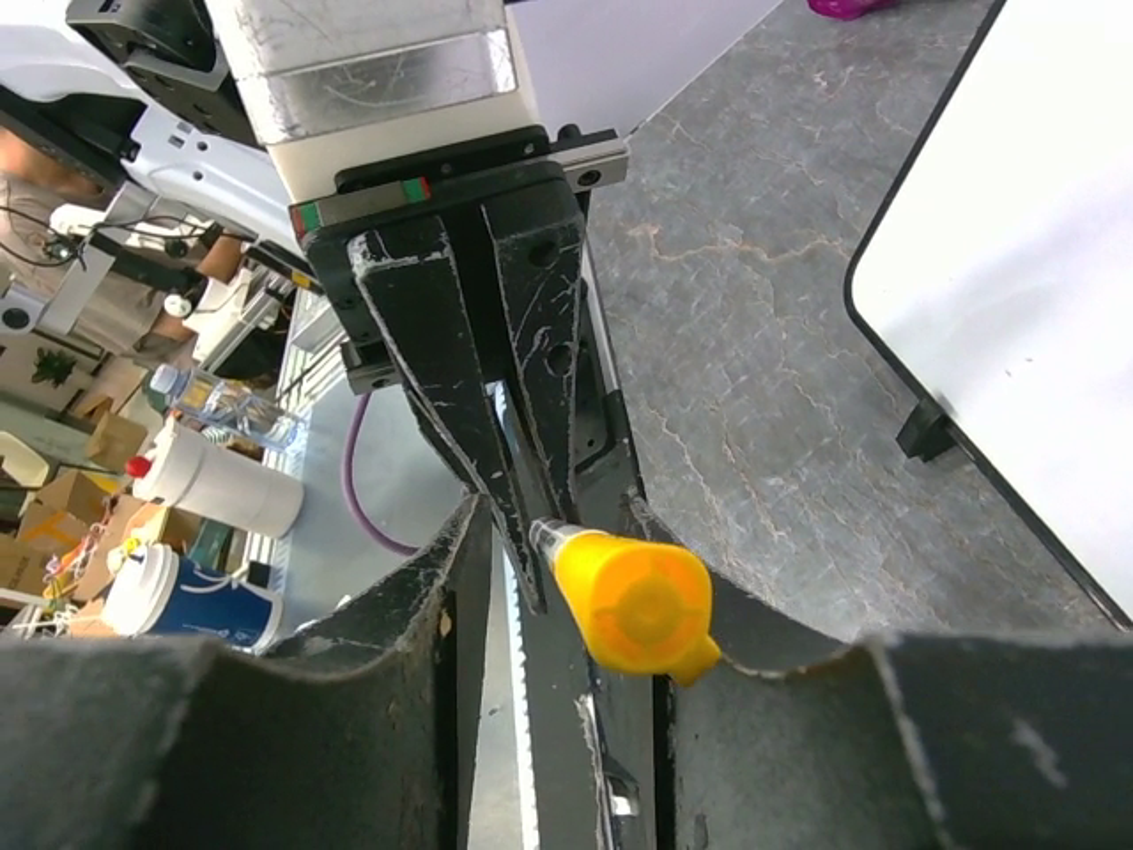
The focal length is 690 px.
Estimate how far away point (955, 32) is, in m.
0.44
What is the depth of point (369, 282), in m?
0.15
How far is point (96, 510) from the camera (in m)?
3.17
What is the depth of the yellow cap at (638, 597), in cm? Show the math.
True size: about 1.4 cm
Opposite edges: (625, 672), (648, 543)
Apparent size = sqrt((648 - 625)^2 + (672 - 543)^2) = 131 px
Distance from the camera = focal length * true size / apparent size = 690 * 1.4 / 131 = 7.4 cm
